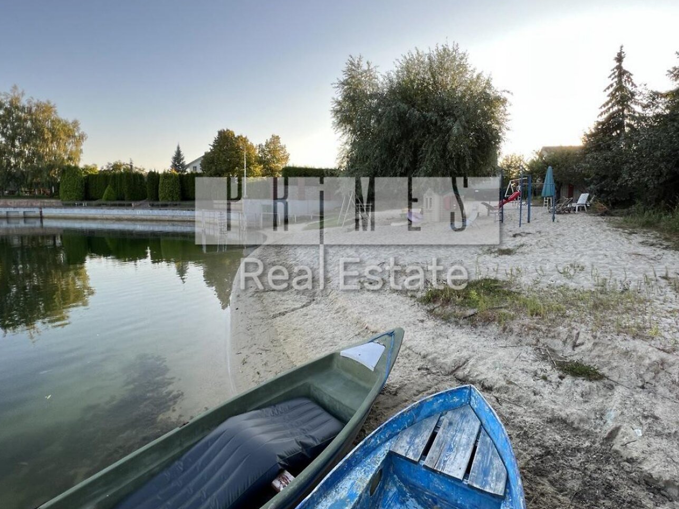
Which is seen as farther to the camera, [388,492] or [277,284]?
[277,284]

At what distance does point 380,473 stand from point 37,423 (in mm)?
4886

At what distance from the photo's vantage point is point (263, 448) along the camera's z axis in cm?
274

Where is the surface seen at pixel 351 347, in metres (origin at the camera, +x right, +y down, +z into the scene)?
(0.15, 1.10, 4.45)

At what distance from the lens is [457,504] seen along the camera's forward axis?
250cm

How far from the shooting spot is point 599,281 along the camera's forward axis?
6850 mm

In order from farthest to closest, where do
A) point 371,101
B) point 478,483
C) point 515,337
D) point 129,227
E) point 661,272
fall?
1. point 129,227
2. point 371,101
3. point 661,272
4. point 515,337
5. point 478,483

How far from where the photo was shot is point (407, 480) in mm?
2685

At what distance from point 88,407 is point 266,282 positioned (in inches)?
241

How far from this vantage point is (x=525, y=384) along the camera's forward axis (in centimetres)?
440

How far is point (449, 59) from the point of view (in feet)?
53.2

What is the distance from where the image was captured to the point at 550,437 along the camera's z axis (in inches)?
144

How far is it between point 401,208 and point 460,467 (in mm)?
19676

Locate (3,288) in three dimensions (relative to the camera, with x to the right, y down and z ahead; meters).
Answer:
(-10.39, 1.00, 11.73)

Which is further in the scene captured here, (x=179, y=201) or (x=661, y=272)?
(x=179, y=201)

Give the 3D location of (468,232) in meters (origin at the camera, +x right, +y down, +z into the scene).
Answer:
(4.90, -0.86, 13.61)

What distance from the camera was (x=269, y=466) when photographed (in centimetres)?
263

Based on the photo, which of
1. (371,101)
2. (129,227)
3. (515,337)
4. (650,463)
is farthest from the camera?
(129,227)

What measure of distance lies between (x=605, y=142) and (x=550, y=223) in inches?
380

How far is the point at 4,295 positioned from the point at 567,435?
13.9 m

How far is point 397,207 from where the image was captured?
66.8 ft

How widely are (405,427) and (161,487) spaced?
1.82 m

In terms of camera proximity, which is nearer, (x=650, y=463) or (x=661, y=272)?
(x=650, y=463)
